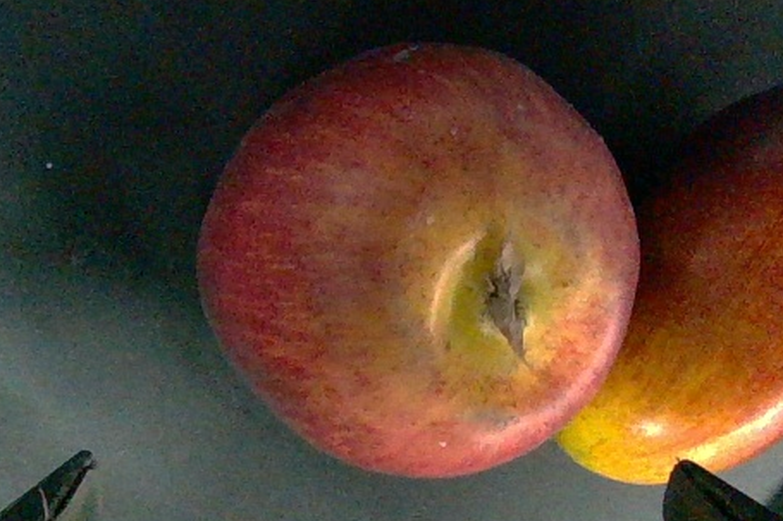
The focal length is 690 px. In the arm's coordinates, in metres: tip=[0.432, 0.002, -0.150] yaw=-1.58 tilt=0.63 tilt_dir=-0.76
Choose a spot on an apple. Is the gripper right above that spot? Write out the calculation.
Apple: pixel (420, 260)
Where the gripper would land: (339, 460)
Error right in the image ~ 0.005 m
Error up in the image ~ 0.033 m
Image right, in the arm's axes = (cos(yaw), sin(yaw)) = (cos(-1.58), sin(-1.58)) = (-0.009, -1.000)
Image up, in the arm's axes = (-sin(yaw), cos(yaw)) = (1.000, -0.009)
Move = error right * image right + error up * image up = 0.005 * (-0.009, -1.000) + 0.033 * (1.000, -0.009) = (0.033, -0.005) m
Goal = tip + move = (0.432, 0.002) + (0.033, -0.005) = (0.465, -0.003) m
Distance to move = sqrt(0.033**2 + (-0.005)**2) = 0.033 m
Lined up (within 0.02 m)? 0.033 >= 0.02, so no
